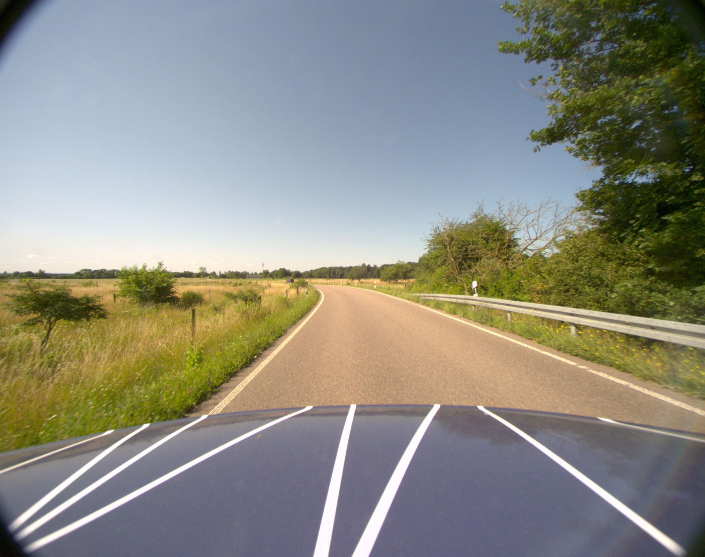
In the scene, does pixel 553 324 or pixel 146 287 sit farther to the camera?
pixel 146 287

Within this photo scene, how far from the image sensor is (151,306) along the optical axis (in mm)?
17734

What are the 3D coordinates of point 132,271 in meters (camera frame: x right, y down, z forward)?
(-15.86, -0.67, 17.75)

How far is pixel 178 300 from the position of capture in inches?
759

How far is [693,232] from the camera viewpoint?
468 cm

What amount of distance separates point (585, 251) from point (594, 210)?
1.61m

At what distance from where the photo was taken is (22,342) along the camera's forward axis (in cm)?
807

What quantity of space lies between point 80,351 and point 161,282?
36.1 feet

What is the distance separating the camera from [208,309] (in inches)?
739

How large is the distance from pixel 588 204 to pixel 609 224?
3.35 ft

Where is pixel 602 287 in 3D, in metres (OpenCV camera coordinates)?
(6.91, 0.16, 6.88)

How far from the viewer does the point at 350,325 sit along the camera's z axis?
8.75m

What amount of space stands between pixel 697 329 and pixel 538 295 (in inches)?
166

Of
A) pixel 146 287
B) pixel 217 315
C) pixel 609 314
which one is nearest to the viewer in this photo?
pixel 609 314

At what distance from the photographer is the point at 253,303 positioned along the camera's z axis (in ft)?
41.8

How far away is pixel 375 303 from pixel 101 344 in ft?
41.3

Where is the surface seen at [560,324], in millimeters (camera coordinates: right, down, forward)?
(4369, 921, 5238)

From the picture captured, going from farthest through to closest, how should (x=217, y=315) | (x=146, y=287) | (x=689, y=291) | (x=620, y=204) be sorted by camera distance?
(x=146, y=287)
(x=217, y=315)
(x=620, y=204)
(x=689, y=291)

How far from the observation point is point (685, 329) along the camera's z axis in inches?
186

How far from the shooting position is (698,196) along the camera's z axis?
16.4 ft

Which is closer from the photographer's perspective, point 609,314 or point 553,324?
point 553,324

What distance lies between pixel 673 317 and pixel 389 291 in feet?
66.5

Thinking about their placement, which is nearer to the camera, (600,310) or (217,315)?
(600,310)
